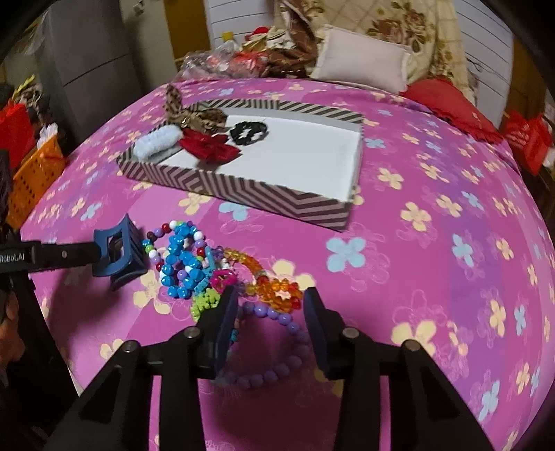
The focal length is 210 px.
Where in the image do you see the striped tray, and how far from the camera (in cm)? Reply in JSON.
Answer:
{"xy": [242, 187], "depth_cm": 19.0}

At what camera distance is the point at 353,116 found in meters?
0.281

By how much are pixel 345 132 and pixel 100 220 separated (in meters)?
0.394

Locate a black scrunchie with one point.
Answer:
(248, 132)

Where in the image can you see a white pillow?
(360, 58)

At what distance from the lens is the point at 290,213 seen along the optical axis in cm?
19.2

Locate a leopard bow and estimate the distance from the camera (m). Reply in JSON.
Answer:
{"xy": [183, 111], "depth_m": 0.306}

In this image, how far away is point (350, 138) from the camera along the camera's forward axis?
28.5 cm

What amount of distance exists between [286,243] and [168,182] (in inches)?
6.42

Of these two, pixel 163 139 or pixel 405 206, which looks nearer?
pixel 405 206

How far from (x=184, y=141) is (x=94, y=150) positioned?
0.447 metres

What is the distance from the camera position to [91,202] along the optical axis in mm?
256

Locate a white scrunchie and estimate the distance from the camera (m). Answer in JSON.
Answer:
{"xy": [156, 142], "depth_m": 0.264}

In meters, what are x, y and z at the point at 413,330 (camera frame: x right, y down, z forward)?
(0.112, 0.071, 0.123)

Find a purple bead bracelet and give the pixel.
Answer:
(277, 347)

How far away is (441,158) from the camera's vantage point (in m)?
0.261

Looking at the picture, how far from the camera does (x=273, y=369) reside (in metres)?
0.120

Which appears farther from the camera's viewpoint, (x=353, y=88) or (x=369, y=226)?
(x=353, y=88)

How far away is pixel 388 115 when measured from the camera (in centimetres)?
36.5

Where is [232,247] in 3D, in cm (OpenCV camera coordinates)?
(-3.1, 0.9, 18.4)

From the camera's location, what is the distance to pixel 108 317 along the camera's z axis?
0.480 ft

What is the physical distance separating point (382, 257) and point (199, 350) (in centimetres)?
16.0

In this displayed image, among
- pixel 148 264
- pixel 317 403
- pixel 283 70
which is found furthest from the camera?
pixel 283 70
